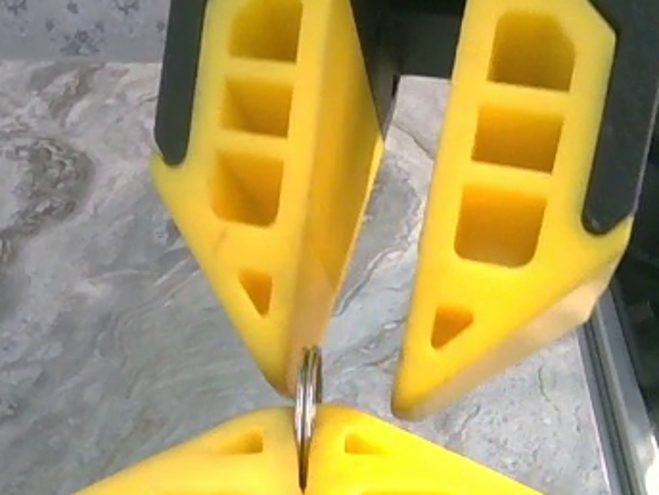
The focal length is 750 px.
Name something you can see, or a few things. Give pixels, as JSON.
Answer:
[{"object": "thin silvery metal keyring", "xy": [307, 392]}]

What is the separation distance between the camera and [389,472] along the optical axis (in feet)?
0.250

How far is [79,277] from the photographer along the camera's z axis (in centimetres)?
40.5

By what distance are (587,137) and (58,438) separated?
0.288 m

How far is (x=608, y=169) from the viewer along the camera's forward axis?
0.096 m

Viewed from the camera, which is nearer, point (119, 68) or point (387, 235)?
point (387, 235)

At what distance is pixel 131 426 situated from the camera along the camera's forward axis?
328 millimetres

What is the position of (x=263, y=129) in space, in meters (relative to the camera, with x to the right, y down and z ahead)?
(-0.010, -0.018, 0.116)

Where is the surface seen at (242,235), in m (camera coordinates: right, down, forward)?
(-0.012, -0.002, 0.107)

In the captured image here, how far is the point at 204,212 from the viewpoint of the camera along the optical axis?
109 mm

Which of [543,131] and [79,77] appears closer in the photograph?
[543,131]

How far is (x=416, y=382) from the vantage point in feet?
0.332

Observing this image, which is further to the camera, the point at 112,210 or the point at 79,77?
the point at 79,77

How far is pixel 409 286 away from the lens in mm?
397

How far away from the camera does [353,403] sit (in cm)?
33.7

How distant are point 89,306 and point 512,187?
0.327 m

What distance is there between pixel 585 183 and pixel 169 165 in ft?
0.190

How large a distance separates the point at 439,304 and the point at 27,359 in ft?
1.004
